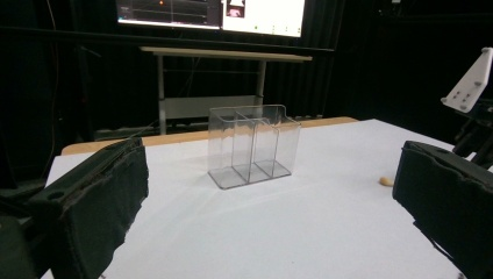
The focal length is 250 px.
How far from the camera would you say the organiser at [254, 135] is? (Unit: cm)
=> 34.1
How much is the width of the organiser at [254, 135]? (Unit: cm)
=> 13.3
